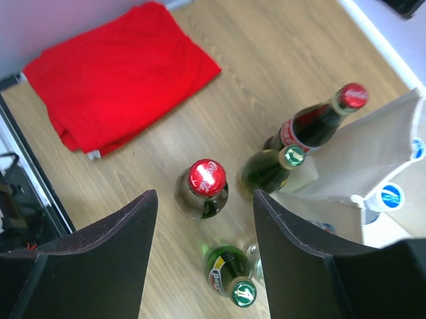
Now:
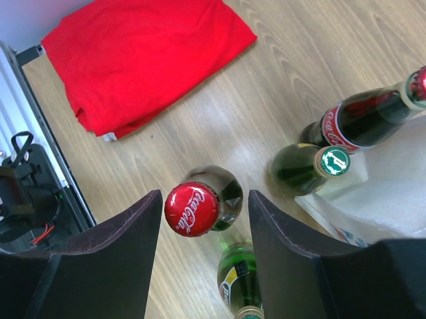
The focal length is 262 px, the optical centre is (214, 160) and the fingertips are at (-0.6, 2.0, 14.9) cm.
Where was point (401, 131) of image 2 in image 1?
[337, 135]
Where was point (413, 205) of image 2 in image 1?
[352, 184]
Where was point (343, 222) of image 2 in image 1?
[301, 208]
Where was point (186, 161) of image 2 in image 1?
[166, 175]
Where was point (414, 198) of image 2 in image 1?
[352, 179]
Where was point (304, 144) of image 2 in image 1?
[268, 150]
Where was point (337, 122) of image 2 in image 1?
[292, 129]
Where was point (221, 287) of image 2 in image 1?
[210, 275]
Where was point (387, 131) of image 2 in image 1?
[327, 133]
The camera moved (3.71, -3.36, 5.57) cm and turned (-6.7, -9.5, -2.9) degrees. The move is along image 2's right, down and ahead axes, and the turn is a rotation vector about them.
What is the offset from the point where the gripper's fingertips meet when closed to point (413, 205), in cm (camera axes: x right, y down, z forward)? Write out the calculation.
In image 1: (352, 184)
Lens distortion: small
Without the rotation = (352, 184) rotated by (6.7, 9.5, 2.9) degrees = (412, 163)
Disparity in y = 163 - 205 = -42 px
Pixels from centre = 163 - 160 = 3 px
Depth = (focal length · move down - pixels from centre · move ahead) / disparity = (262 · (-3.36) - 3 · 5.57) / (-42) = (-880.32 - 16.71) / (-42) = -897.03 / (-42) = 21.4 cm
Right of the camera ≈ 16.5 cm
Down from the camera ≈ 3.7 cm
From the fingertips = (right, down, depth) - fingertips = (16.5, 3.7, 21.4) - (-0.6, 2.0, 14.9) = (17.1, 1.7, 6.5) cm
Between the fingers? no
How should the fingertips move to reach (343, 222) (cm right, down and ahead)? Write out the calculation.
In image 1: (301, 208)
Lens distortion: small
Without the rotation = (301, 208) rotated by (6.7, 9.5, 2.9) degrees = (349, 185)
Disparity in y = 185 - 222 = -37 px
Pixels from centre = 185 - 160 = 25 px
Depth = (focal length · move down - pixels from centre · move ahead) / disparity = (262 · (-3.36) - 25 · 5.57) / (-37) = (-880.32 - 139.25) / (-37) = -1019.57 / (-37) = 27.6 cm
Right of the camera = (x - centre x) · depth / focal length = (343 - 214) · 27.6 / 262 = 13.6 cm
Down from the camera = (y - centre y) · depth / focal length = (222 - 160) · 27.6 / 262 = 6.5 cm
From the fingertips = (right, down, depth) - fingertips = (13.6, 6.5, 27.6) - (-0.6, 2.0, 14.9) = (14.2, 4.5, 12.7) cm
Between the fingers? no
